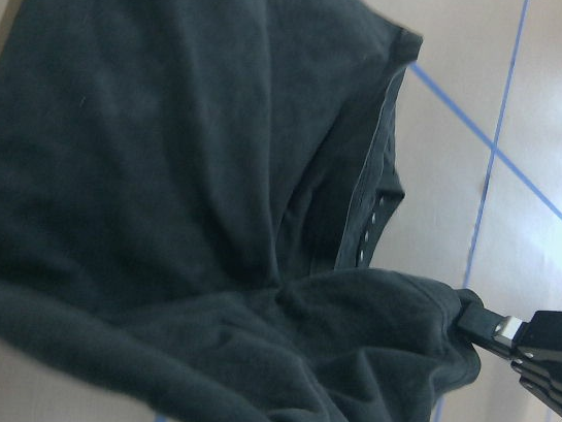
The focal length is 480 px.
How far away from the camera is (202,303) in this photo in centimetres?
32.7

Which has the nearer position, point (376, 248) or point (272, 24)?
point (272, 24)

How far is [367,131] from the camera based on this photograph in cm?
43.3

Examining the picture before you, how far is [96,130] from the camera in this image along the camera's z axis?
28.7 centimetres

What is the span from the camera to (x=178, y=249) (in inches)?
12.76

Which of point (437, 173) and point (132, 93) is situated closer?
point (132, 93)

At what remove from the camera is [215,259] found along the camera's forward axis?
344 mm

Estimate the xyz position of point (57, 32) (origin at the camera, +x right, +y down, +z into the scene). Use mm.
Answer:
(-129, -103, 274)

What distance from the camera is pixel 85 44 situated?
0.284 metres

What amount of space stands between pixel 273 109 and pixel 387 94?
0.131 meters

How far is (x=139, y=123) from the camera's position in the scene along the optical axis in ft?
1.006

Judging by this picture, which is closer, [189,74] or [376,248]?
[189,74]

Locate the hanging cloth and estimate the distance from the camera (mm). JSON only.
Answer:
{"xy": [144, 195], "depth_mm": 309}

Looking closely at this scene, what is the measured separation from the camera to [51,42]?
0.892 feet

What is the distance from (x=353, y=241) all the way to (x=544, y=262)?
51.1 cm

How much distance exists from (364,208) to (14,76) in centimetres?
30.4

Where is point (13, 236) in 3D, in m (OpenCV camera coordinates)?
(-0.147, 0.014, 0.260)

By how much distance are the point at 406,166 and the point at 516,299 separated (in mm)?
352
